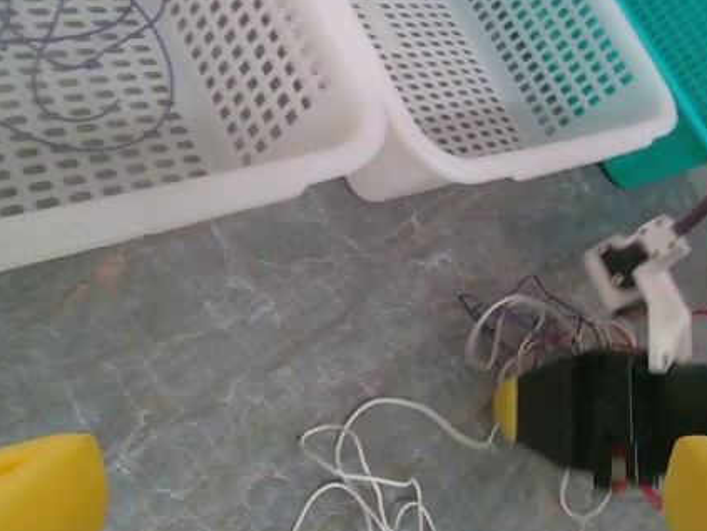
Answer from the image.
If you stretched a string from the surface at column 368, row 84 straight to the surface at column 178, row 59, how long would it be in centimeters? Just the number. 13.5
Camera distance of the surface at column 178, row 59 in centimeters? Just the number. 38.0
How far is the surface at column 480, row 25 from the surface at column 505, row 413 in centimeters? Just the number. 33.1
What is the depth value of the surface at column 505, row 413 in centimeters? Just the number. 36.6
What distance is the surface at column 281, row 67 from the camera at in centimeters? Just the number. 33.5
Verify: the surface at column 368, row 84 has smaller depth from the camera than the surface at column 480, row 25. (yes/no) yes
How far does the surface at column 281, row 67 sit from the surface at column 567, row 318 in centimeters? Just the number. 27.0
From the camera's point of view, is the surface at column 52, row 288 more than 10cm away? (yes/no) yes
